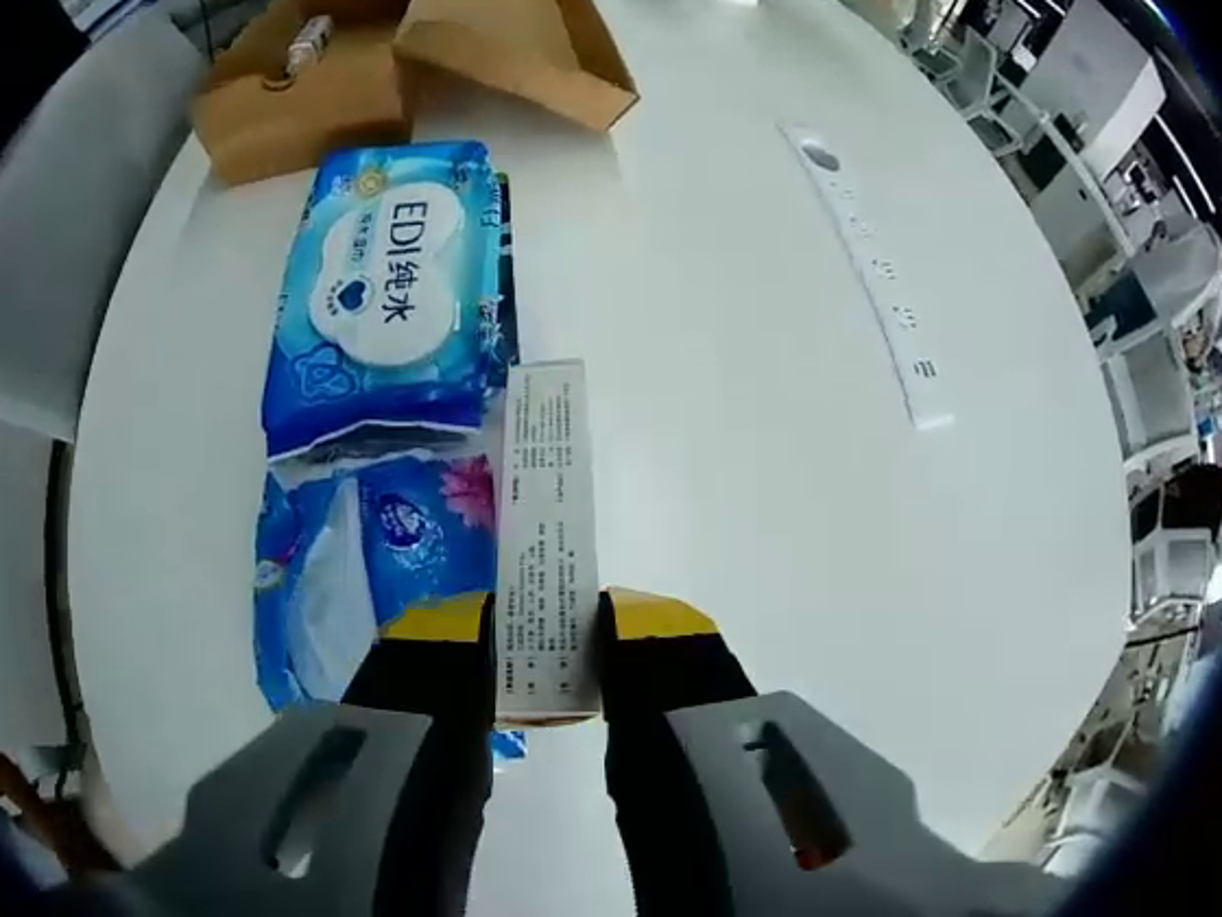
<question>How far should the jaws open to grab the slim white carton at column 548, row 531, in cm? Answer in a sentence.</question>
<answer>The real-world width of the slim white carton at column 548, row 531 is close to 2.5 cm.</answer>
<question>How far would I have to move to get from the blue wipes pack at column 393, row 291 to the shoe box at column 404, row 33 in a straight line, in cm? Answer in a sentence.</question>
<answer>The Euclidean distance from the blue wipes pack at column 393, row 291 to the shoe box at column 404, row 33 measures 15.4 cm.</answer>
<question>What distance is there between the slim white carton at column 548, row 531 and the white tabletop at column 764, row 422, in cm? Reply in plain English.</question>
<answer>Straight-line distance, the slim white carton at column 548, row 531 to the white tabletop at column 764, row 422: 15.7 cm.</answer>
